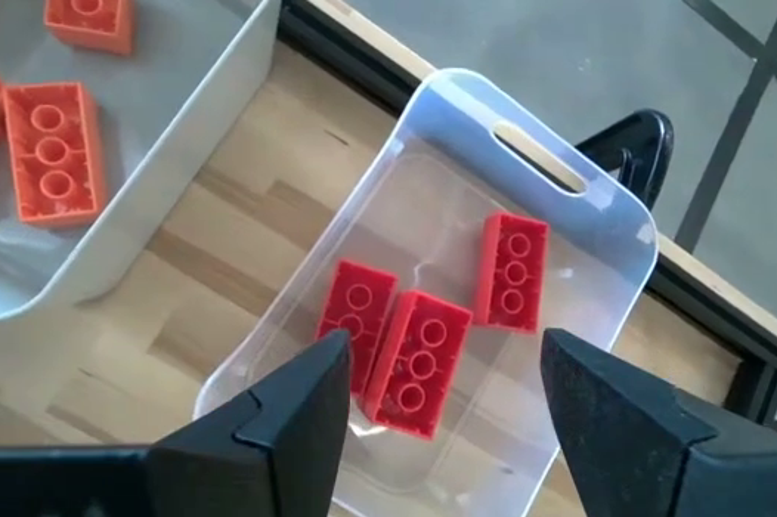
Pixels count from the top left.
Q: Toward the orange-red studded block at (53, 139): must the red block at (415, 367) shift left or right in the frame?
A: left
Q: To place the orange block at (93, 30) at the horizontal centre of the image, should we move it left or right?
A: right
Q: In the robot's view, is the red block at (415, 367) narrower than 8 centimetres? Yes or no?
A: yes
